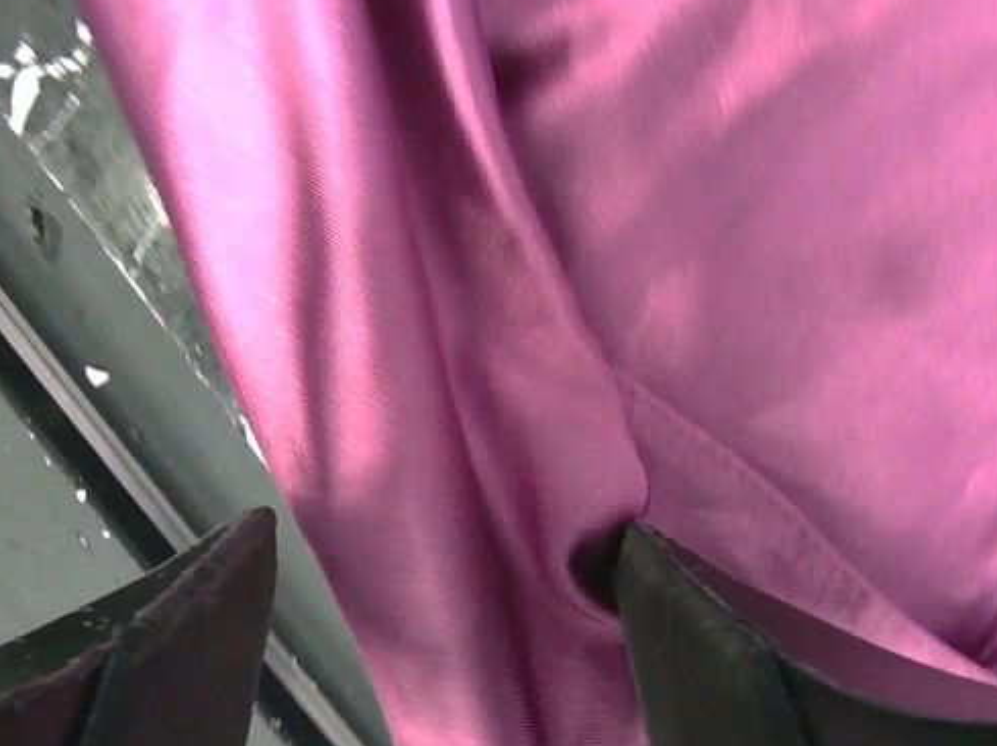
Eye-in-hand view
What's the approach-axis offset to the cloth located at (575, 235) from the fingertips, in cm? A rough figure will do. Say it as you would aloud.

four centimetres

I need to center on the cloth located at (575, 235). Shift left or right?

right

